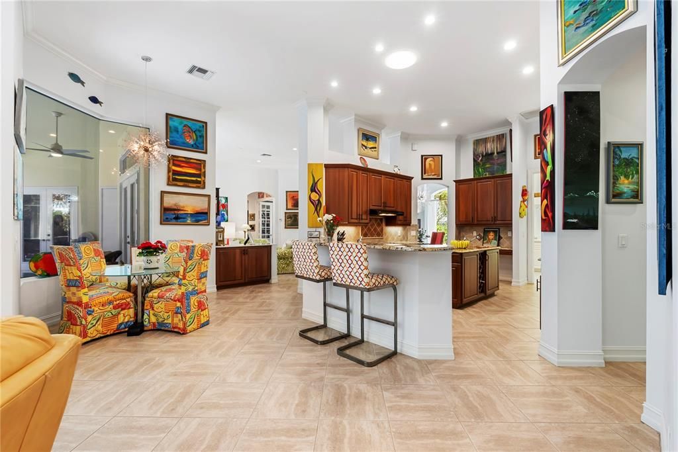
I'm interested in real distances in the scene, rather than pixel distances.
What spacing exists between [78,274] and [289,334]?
235cm

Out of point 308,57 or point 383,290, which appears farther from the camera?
point 308,57

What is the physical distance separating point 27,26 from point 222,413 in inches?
179

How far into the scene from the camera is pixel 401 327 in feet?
9.96

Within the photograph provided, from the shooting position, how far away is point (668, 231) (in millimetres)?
1327

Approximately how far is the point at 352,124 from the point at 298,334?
4418mm

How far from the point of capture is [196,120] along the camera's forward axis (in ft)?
18.1

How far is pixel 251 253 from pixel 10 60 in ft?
15.6

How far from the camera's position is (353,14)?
320 cm

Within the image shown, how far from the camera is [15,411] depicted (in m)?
0.67

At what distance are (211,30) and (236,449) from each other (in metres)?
4.01

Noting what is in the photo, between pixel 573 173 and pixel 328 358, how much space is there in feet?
9.01

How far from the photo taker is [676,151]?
116 cm

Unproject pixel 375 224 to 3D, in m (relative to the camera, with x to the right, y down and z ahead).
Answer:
(0.80, -0.03, 6.71)

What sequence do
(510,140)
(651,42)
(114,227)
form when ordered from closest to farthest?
(651,42), (114,227), (510,140)

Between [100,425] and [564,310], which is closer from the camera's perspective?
[100,425]

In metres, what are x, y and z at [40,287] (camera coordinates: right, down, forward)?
(-3.68, 0.76, 3.72)

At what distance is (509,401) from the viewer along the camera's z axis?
2125 millimetres

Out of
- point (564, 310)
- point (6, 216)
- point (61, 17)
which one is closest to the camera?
point (6, 216)

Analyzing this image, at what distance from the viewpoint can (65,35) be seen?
3.56 meters

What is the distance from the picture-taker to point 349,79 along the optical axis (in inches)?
183

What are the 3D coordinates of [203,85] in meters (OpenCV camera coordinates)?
(-2.16, -2.25, 4.81)

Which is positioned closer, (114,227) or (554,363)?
(554,363)
